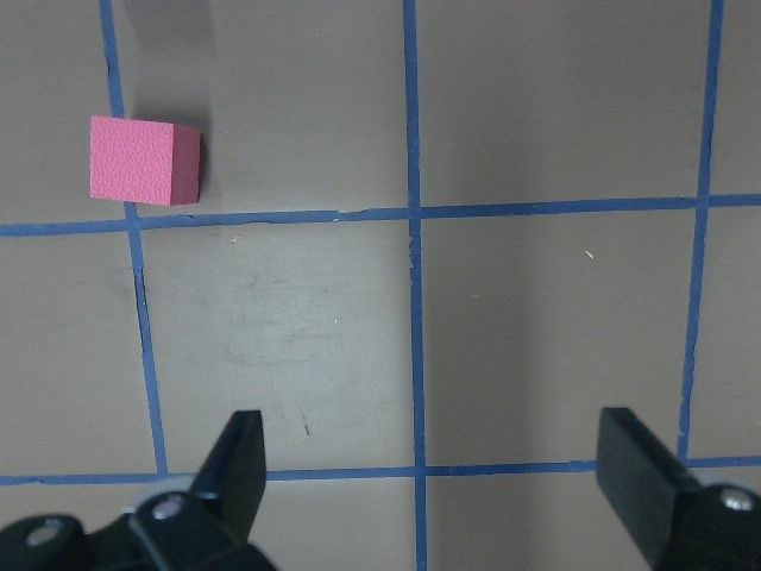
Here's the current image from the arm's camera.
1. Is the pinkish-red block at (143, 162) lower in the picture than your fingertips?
No.
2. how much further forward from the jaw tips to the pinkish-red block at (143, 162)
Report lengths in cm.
26.0 cm from the fingertips.
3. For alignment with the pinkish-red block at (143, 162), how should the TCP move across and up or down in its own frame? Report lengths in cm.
It's 19.7 cm to the left and 7.4 cm up in the gripper's frame.
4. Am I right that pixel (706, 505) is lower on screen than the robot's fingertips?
Yes.
